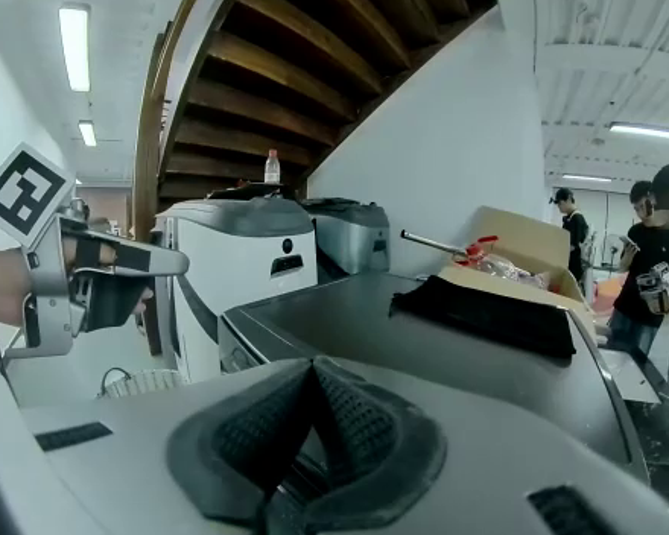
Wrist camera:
depth reading for the black cloth seen at (490, 313): 41.5 cm
the spot at (431, 145) depth (from camera): 134.4 cm
depth at the spot at (192, 210): 66.5 cm
the spot at (431, 145) → the black cloth seen at (490, 313) length: 133.4 cm
the spot at (277, 301) z distance from camera: 46.9 cm
the spot at (508, 351)/the spot at (461, 88) farther from lens: The spot at (461, 88)
the spot at (277, 301) to the spot at (415, 114) straight line: 155.9 cm
